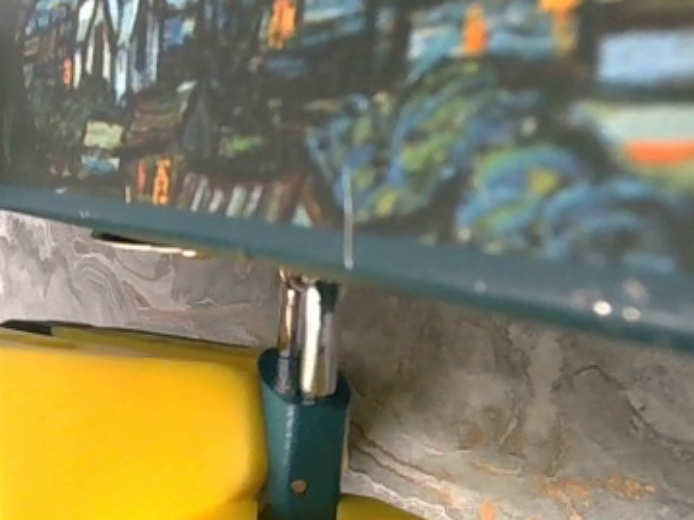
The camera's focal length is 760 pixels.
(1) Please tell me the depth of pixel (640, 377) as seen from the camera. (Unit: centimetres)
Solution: Roughly 10.6 cm
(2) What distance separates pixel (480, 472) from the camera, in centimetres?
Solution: Roughly 12.7 cm
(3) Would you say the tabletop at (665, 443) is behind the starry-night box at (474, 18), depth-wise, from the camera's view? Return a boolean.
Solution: True
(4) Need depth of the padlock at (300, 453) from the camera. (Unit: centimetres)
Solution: Roughly 8.8 cm
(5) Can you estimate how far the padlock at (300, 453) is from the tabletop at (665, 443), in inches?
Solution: Roughly 2.0 in
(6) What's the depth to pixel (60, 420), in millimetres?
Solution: Roughly 82 mm
